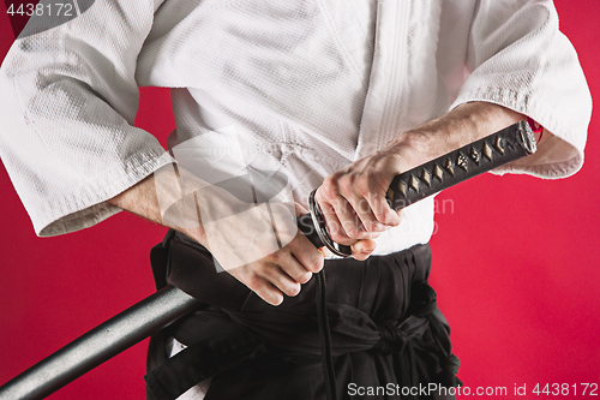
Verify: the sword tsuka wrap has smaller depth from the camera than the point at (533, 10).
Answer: Yes
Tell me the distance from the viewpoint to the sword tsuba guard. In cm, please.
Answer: 72.6 cm
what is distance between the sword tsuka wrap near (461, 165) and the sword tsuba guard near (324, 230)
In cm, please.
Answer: 17.6 cm
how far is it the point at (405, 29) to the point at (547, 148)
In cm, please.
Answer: 27.4 cm
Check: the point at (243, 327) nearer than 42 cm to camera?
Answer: No
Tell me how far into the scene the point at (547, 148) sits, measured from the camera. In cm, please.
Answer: 90.8 cm
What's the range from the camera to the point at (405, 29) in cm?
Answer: 90.2 cm
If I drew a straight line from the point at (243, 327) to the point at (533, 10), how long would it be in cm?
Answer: 63.4 cm
